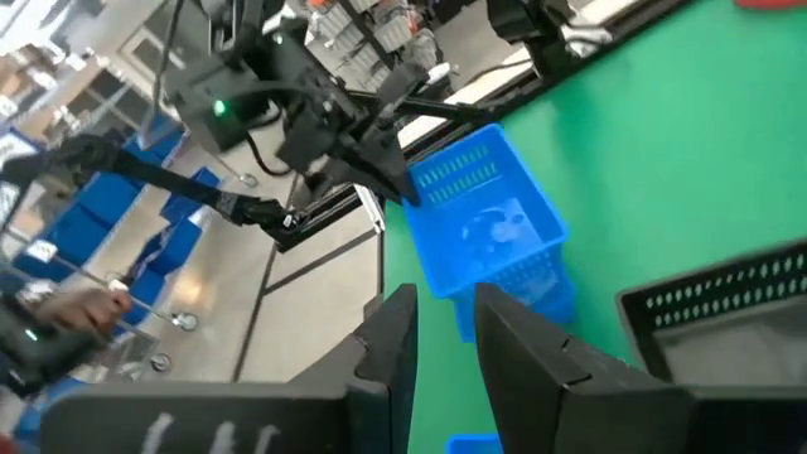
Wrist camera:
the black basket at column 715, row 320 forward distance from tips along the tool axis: 17.9 centimetres
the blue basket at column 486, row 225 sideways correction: right by 6.8 centimetres
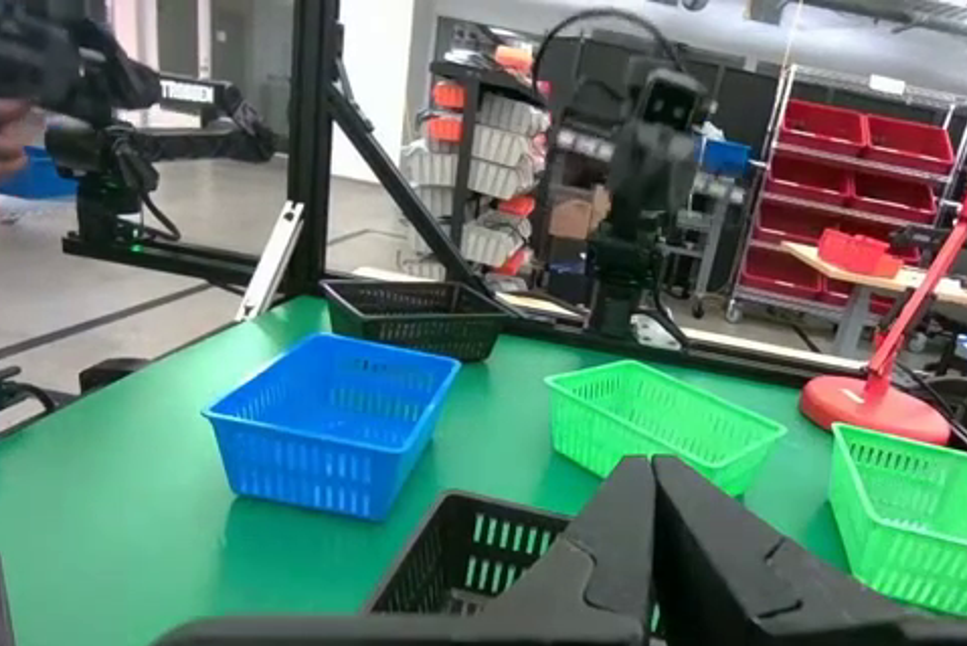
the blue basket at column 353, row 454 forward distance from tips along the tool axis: 21.7 centimetres
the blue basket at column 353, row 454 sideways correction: left by 13.4 centimetres
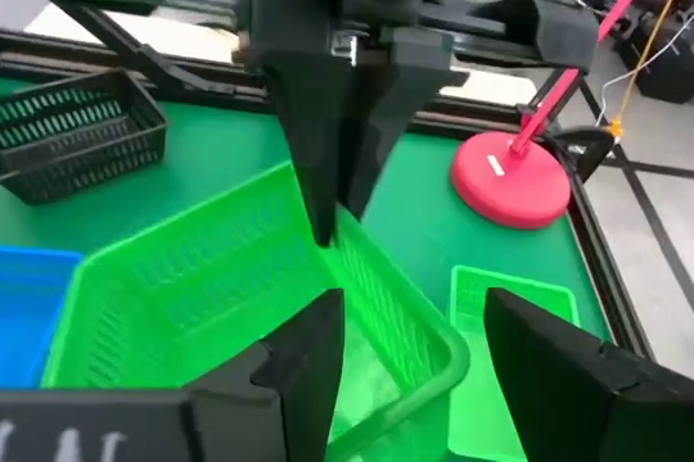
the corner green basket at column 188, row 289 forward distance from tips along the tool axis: 7.9 centimetres
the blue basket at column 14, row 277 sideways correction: left by 28.3 centimetres
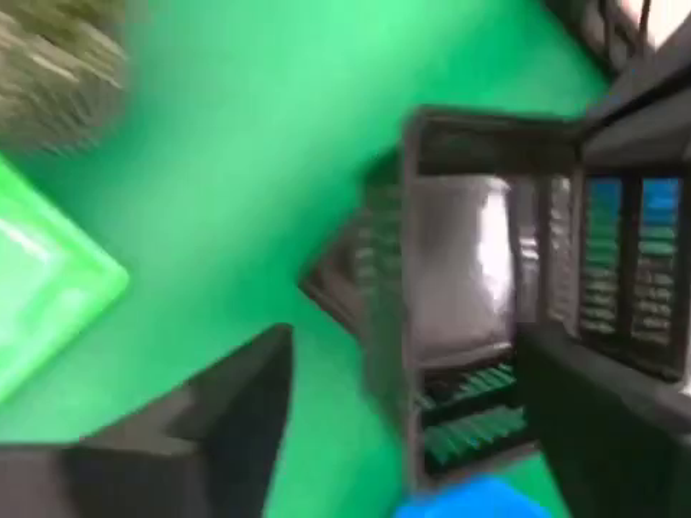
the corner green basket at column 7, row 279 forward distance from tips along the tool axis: 17.7 centimetres
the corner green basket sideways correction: left by 23.6 centimetres
